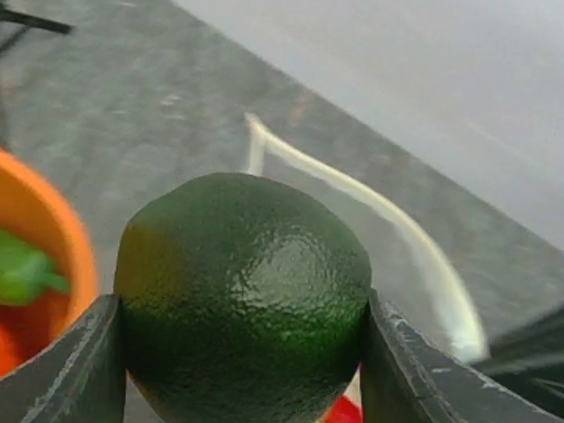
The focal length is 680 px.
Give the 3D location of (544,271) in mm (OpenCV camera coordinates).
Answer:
(251, 58, 660)

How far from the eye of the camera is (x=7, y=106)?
0.55 m

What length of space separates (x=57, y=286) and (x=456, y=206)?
1.555ft

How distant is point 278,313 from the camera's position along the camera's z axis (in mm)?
118

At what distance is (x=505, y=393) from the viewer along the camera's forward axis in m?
0.09

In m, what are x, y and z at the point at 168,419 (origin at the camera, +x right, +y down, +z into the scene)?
(-0.016, 0.029, 0.093)

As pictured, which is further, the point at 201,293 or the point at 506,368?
the point at 506,368

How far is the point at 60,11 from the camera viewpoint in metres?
0.65

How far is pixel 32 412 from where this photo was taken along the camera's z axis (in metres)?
0.08

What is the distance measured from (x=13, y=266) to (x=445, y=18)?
19.69 inches

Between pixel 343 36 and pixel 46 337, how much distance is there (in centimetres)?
49.7

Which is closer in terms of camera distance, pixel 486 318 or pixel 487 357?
pixel 487 357

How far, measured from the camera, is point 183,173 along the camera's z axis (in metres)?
0.57

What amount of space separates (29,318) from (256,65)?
46.0cm

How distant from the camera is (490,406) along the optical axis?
0.273ft

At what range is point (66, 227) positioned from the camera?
0.29m

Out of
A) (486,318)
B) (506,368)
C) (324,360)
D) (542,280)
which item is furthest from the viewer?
(542,280)

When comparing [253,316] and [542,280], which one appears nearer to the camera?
[253,316]

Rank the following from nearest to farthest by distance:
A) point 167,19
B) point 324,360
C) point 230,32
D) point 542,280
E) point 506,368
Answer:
point 324,360 < point 506,368 < point 542,280 < point 167,19 < point 230,32

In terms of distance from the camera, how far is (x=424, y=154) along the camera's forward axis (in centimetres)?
71.4

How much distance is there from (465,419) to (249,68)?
645 millimetres

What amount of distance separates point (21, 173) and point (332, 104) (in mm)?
452

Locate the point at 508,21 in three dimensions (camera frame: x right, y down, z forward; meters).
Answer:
(0.205, -0.172, 0.628)
